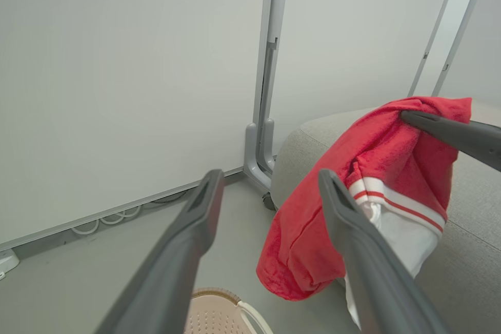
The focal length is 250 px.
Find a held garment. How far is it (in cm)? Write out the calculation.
Pixel: (387, 157)
Edge pixels: (322, 156), (434, 247)
Apparent size = sqrt((434 - 322)^2 + (247 - 156)^2) = 144 px
True size ≈ 12.1 cm
Depth = focal length * true size / apparent size = 250 * 12.1 / 144 = 21.0 cm
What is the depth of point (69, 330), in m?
0.457
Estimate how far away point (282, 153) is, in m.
0.636
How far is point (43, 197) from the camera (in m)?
0.524
